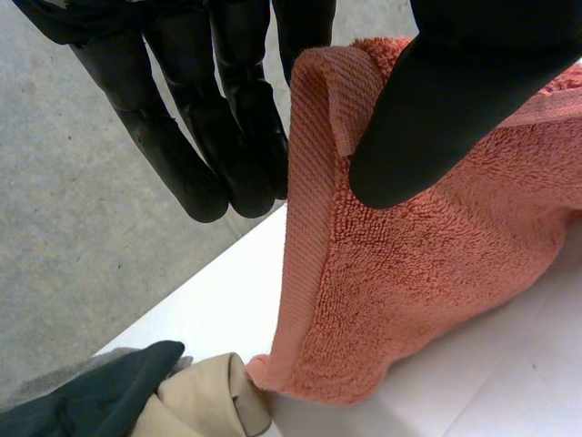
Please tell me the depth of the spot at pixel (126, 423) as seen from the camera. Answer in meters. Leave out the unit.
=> 0.302
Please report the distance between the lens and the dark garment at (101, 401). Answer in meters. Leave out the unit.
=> 0.337
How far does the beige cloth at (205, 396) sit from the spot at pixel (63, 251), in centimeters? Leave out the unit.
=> 42.3
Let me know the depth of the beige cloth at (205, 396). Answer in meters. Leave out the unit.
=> 0.308
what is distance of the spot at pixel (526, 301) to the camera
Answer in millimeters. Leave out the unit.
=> 290
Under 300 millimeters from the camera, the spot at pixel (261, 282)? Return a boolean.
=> false
